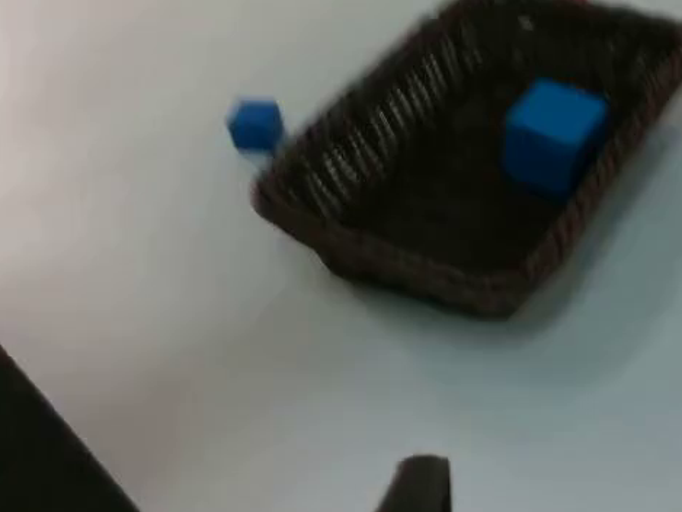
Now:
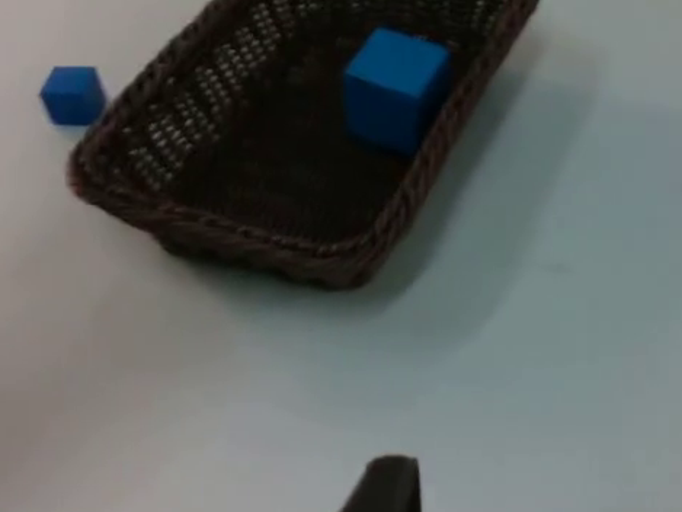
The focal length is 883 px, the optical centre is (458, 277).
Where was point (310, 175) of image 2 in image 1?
[465, 212]
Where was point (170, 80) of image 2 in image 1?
[348, 120]
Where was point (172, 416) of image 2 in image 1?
[323, 424]
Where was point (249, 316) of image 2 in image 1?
[399, 338]
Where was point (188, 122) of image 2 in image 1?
[356, 155]
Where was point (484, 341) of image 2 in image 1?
[623, 384]
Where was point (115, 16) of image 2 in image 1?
[298, 58]
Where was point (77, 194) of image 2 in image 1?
[257, 211]
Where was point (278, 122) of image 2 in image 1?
[438, 162]
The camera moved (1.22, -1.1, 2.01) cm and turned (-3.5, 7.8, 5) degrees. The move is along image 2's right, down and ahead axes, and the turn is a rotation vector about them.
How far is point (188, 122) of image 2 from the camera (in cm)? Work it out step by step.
In image 1: (356, 155)
Lens distortion: small
With the camera's turn undone = (356, 155) rotated by (3.5, -7.8, -5) degrees = (217, 111)
Parallax in x = 217 − 188 = 29 px
Pixels from centre = 217 − 458 = -241 px
Depth = (focal length × move right − pixels from centre × move ahead) / parallax = (883 × 1.22 − (-241) × 2.01) / 29 = (1077.26 − (-484.41)) / 29 = 1561.67 / 29 = 53.9 cm
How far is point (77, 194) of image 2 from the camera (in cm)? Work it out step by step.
In image 1: (257, 211)
Lens distortion: small
With the camera's turn undone = (257, 211) rotated by (3.5, -7.8, -5) degrees = (116, 177)
Parallax in x = 116 − 77 = 39 px
Pixels from centre = 116 − 458 = -342 px
Depth = (focal length × move right − pixels from centre × move ahead) / parallax = (883 × 1.22 − (-342) × 2.01) / 39 = (1077.26 − (-687.42)) / 39 = 1764.68 / 39 = 45.2 cm
